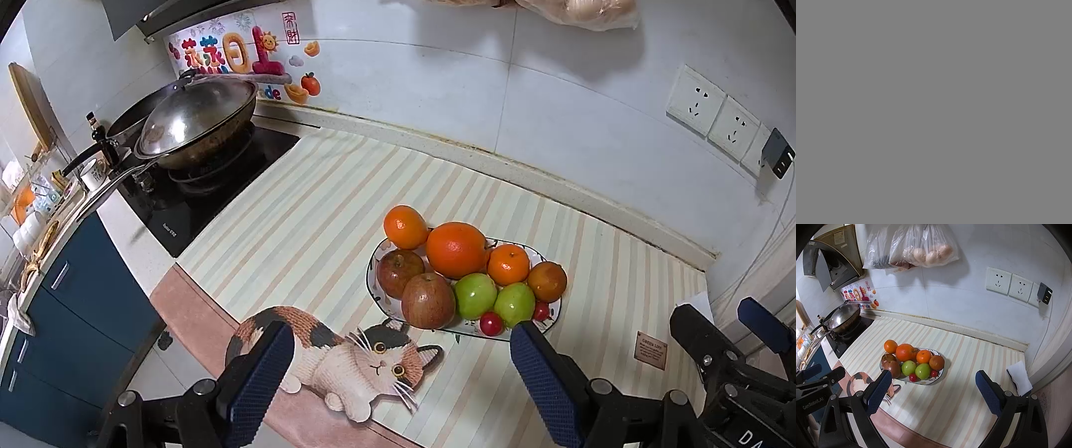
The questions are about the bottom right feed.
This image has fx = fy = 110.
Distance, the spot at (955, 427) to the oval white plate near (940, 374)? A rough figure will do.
20 cm

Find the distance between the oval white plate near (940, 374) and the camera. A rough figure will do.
37 cm

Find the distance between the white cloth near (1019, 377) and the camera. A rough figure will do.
31 cm

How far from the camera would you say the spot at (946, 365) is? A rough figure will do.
42 cm

